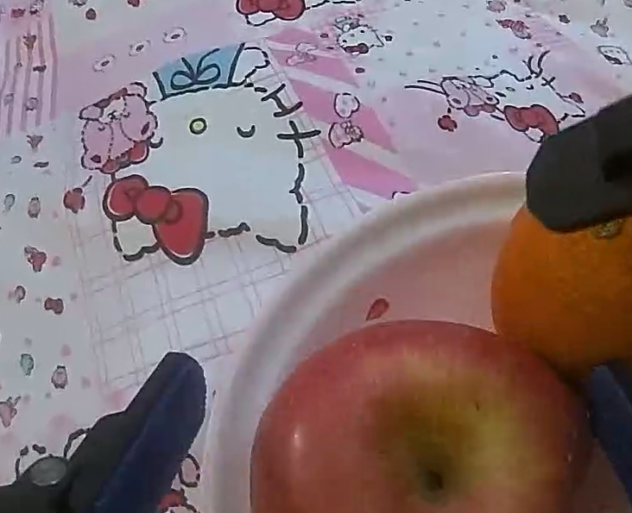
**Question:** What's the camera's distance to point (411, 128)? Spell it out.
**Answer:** twenty-two centimetres

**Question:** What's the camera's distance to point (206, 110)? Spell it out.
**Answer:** twenty-four centimetres

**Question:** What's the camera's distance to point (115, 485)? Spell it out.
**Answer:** eight centimetres

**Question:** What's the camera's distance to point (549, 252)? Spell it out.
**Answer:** eleven centimetres

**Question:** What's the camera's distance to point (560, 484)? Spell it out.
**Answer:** nine centimetres

